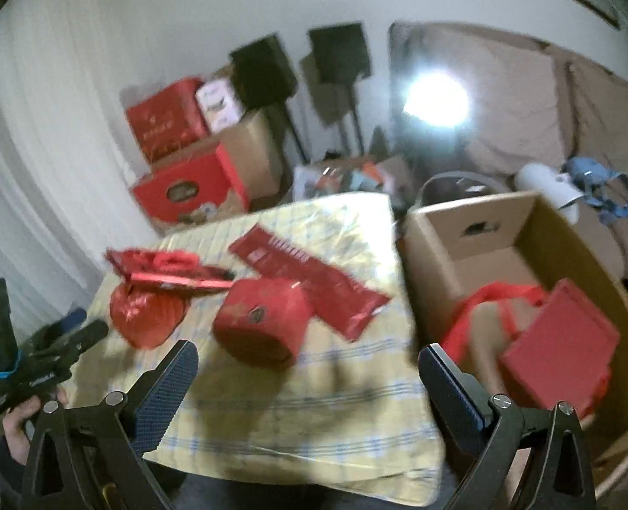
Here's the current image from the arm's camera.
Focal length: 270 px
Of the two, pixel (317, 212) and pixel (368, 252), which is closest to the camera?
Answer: pixel (368, 252)
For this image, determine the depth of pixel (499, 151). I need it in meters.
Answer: 0.617
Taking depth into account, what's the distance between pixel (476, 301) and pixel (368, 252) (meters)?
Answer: 0.155
